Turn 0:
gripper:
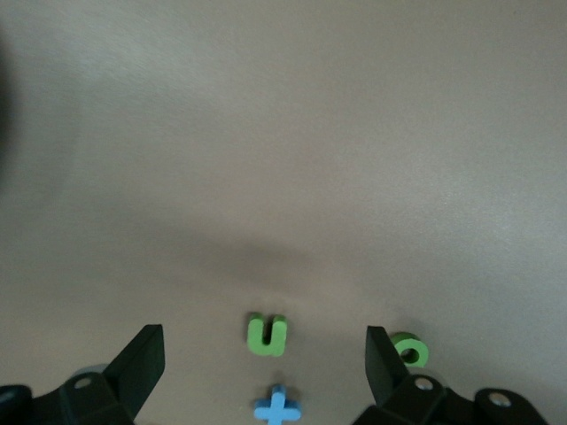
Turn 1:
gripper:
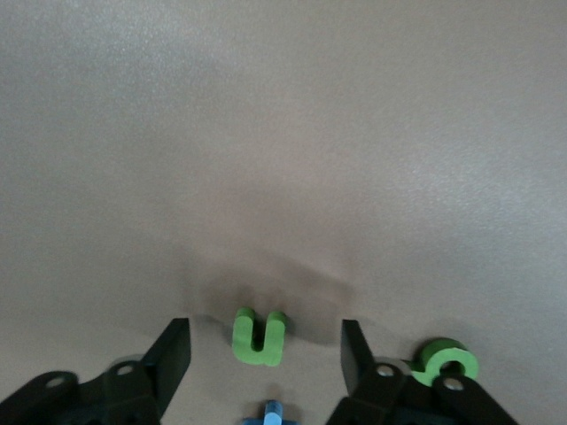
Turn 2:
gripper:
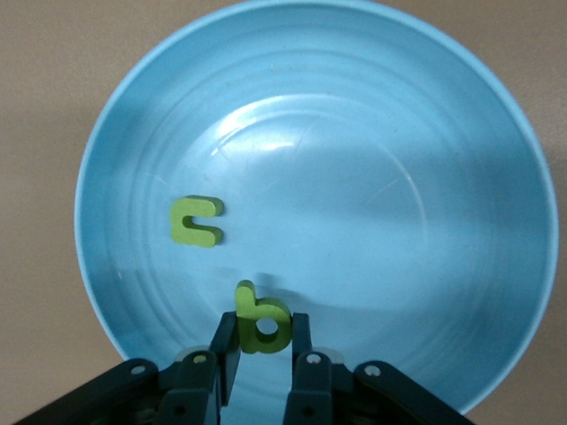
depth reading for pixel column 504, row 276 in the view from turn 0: 21.2 cm.
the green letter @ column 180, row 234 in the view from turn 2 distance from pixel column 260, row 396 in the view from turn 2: 9.4 cm.
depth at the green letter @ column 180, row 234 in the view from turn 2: 16.3 cm.
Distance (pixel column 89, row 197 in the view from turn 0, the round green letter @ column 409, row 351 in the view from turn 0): 22.0 cm.
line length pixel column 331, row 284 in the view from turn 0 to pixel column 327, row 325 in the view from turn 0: 2.7 cm.
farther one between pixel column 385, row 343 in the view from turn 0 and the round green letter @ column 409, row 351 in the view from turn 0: The round green letter @ column 409, row 351 in the view from turn 0.
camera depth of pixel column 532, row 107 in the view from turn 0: 19.5 cm.
